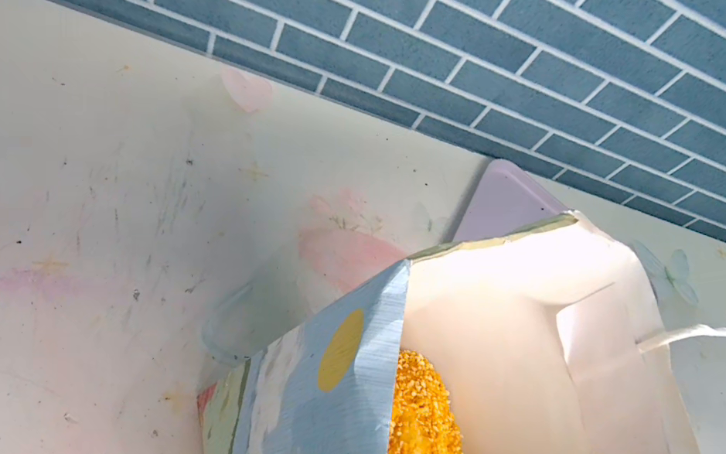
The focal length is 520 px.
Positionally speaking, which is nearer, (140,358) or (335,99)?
(140,358)

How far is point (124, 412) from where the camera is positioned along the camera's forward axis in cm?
36.3

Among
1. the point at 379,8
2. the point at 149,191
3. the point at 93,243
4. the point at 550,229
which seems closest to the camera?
the point at 550,229

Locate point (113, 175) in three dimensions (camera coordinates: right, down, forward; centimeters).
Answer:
(-21.9, -3.8, 45.6)

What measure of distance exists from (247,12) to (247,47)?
0.037 m

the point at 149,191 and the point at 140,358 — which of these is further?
the point at 149,191

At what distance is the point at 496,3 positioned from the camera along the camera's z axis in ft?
1.769

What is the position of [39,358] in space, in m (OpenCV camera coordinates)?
(-0.236, 0.089, 0.358)

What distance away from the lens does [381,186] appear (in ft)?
1.879

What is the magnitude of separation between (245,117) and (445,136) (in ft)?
0.839

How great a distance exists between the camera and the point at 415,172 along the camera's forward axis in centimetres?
59.7

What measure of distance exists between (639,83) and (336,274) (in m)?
0.391

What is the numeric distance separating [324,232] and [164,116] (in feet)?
0.600

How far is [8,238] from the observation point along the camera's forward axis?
393 millimetres

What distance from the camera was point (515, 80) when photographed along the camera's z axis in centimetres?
60.9

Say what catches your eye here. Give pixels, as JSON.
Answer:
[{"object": "paper bag", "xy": [311, 442]}]

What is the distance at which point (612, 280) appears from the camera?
0.230 metres

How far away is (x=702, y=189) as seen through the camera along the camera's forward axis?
0.760m
